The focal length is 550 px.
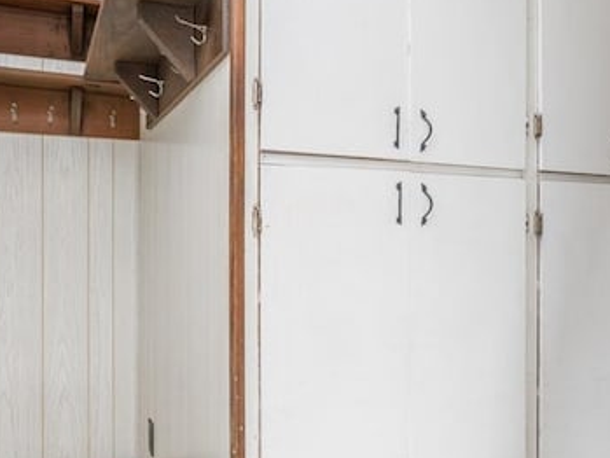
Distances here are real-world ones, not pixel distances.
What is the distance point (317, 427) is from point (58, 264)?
1972mm

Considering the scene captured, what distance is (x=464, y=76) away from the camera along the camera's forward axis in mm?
1869

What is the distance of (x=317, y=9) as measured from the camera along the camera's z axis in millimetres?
1615

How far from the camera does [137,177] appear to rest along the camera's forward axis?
10.2 feet

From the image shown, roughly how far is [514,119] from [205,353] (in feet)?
4.44

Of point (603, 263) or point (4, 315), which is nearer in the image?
point (603, 263)

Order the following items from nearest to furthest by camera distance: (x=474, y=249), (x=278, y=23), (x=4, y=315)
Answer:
(x=278, y=23) → (x=474, y=249) → (x=4, y=315)

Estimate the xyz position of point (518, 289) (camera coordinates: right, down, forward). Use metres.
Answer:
(0.76, 0.22, 1.97)

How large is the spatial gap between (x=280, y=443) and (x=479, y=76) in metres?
1.36

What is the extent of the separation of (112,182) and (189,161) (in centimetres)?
129

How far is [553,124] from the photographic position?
2067 millimetres

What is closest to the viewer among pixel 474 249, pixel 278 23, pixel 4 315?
pixel 278 23

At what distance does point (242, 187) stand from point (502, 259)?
3.24ft

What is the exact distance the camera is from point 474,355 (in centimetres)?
188

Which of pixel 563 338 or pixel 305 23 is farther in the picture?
pixel 563 338

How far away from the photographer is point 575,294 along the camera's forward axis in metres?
2.09

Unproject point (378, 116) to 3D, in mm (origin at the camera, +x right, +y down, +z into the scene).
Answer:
(224, -348, 1701)

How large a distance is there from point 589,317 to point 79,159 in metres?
2.61

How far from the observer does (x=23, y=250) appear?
2.88 metres

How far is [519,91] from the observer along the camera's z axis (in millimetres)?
1990

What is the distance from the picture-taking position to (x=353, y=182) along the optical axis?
5.45ft

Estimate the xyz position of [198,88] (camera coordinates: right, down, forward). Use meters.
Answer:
(-0.37, -0.49, 1.88)

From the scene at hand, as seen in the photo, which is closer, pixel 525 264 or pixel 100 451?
pixel 525 264
